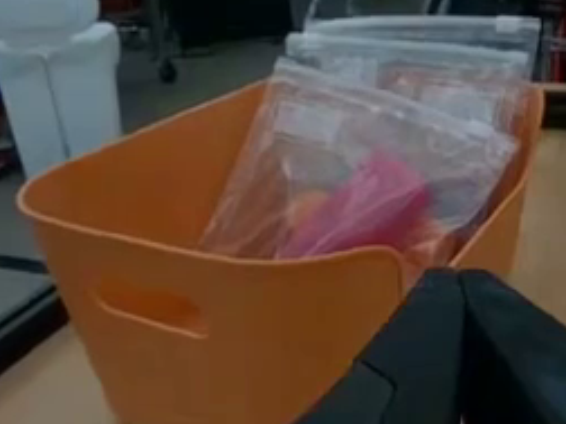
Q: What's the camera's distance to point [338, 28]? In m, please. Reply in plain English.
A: Maybe 0.49 meters.
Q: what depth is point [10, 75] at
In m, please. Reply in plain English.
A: Depth: 2.69 meters.
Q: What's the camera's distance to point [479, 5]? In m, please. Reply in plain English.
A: Approximately 3.10 meters.
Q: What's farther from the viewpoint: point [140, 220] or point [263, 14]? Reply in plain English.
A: Point [263, 14] lies farther out.
